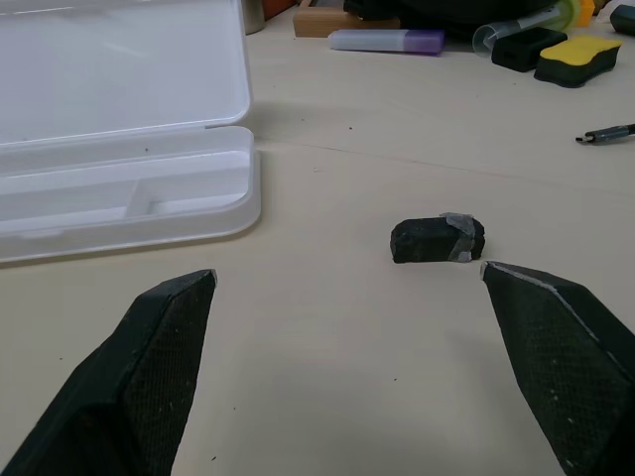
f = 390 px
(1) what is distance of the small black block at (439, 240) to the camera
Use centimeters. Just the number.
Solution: 17.2
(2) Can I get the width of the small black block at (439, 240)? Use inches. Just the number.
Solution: 0.8
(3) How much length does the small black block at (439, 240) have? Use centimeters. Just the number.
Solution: 4.1
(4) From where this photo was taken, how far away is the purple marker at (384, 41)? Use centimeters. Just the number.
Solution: 38.8
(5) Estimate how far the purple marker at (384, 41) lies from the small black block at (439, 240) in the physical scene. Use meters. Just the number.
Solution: 0.293
